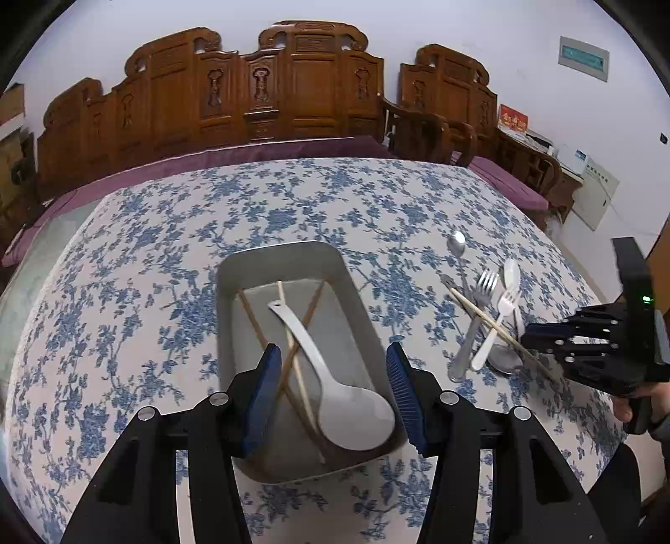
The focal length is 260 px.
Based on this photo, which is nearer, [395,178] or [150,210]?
[150,210]

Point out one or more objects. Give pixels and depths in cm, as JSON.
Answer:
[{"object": "white rice paddle", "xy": [356, 417], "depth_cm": 17.7}, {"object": "grey metal tray", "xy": [234, 301], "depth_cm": 26.4}]

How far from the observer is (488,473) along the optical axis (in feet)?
0.51

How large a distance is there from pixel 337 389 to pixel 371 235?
0.24 m

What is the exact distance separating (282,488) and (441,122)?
92.8cm

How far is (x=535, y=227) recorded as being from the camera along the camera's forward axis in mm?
480

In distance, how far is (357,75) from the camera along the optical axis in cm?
94.4

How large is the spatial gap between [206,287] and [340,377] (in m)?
0.19

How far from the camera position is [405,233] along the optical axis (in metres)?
0.38

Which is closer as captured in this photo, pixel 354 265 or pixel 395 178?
pixel 354 265

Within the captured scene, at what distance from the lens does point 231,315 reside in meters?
0.25

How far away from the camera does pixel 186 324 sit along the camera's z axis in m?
0.24

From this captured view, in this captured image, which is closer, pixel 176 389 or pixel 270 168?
pixel 176 389

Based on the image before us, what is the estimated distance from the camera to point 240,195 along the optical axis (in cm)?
43.2

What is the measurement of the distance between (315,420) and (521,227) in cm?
57.3

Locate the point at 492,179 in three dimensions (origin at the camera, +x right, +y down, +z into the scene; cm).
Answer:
(68.3, -45.6, 89.8)

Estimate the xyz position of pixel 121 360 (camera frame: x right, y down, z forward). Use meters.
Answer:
(-0.230, 0.081, 0.198)

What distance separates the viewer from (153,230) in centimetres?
35.0
